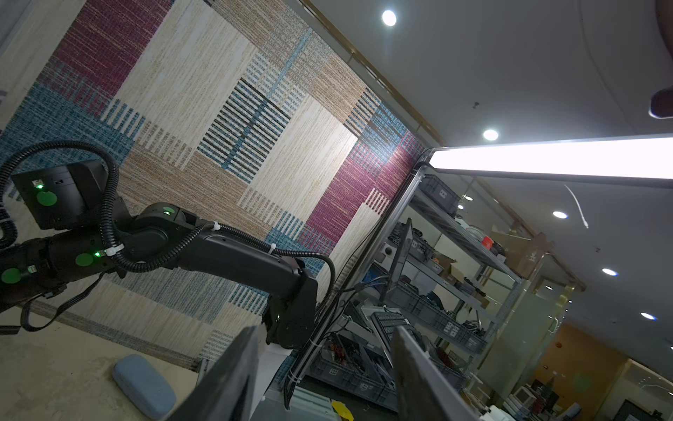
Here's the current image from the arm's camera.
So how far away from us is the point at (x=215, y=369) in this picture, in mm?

66 mm

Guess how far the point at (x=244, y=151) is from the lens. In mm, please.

651 mm

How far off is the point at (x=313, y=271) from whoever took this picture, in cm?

77.5 cm

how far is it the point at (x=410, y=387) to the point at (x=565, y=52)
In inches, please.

79.6 in

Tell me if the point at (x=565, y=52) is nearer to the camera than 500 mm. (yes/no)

no

